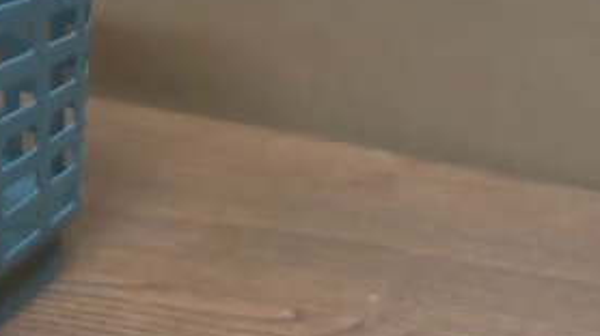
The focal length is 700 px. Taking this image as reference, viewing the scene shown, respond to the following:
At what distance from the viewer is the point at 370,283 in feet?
1.424

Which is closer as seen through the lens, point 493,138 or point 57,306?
point 57,306

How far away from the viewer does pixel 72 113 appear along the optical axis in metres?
0.394

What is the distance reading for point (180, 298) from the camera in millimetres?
411

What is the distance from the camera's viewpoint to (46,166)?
1.211 ft

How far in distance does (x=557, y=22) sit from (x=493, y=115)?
9.5cm

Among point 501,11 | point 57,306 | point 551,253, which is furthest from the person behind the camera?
point 501,11

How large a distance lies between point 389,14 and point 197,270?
0.286 metres

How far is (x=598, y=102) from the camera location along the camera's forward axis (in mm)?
571

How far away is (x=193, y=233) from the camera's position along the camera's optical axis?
1.563ft

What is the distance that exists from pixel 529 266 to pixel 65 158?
0.291 meters

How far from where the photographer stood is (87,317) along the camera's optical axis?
0.390m

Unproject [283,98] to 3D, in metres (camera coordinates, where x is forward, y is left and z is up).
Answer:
(0.660, 0.011, 0.062)

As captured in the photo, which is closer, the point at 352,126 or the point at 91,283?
the point at 91,283

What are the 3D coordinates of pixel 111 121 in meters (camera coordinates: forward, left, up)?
(0.634, 0.151, 0.036)

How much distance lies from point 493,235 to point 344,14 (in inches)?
9.20

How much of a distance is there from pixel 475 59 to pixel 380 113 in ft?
0.321

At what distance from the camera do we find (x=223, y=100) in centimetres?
68.0

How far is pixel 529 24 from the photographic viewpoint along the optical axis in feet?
1.863

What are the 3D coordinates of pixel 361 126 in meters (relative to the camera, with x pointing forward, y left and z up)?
(0.646, -0.057, 0.038)

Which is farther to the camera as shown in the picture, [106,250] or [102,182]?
[102,182]

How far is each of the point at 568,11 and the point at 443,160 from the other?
16.3 cm

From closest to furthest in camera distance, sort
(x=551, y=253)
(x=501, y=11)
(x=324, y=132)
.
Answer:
1. (x=551, y=253)
2. (x=501, y=11)
3. (x=324, y=132)
